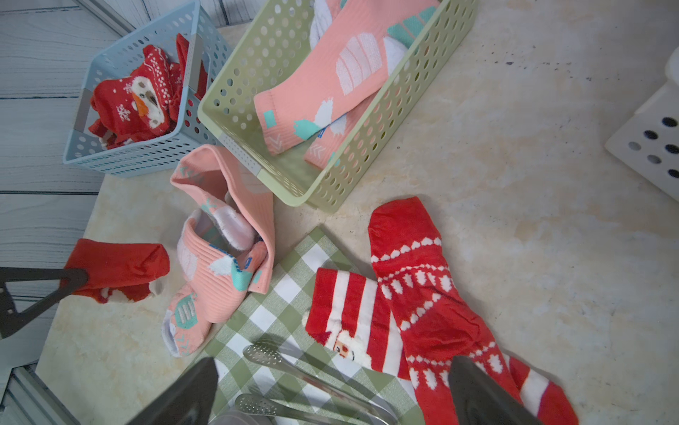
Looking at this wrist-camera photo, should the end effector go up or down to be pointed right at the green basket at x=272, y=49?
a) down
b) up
b)
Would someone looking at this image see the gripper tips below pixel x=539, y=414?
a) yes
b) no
b)
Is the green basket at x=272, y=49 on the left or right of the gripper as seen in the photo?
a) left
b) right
a)
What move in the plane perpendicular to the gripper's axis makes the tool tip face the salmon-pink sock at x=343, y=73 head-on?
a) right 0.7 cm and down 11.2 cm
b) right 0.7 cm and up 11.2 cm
b)
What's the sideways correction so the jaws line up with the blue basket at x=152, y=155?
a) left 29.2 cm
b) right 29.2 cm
a)
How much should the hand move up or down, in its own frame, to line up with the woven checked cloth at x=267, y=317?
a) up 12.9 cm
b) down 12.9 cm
b)
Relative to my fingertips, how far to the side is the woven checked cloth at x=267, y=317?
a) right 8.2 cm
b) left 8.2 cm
b)
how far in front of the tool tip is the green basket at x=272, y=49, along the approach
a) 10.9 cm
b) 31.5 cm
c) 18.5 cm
b)
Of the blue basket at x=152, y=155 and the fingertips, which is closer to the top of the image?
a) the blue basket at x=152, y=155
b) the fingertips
a)
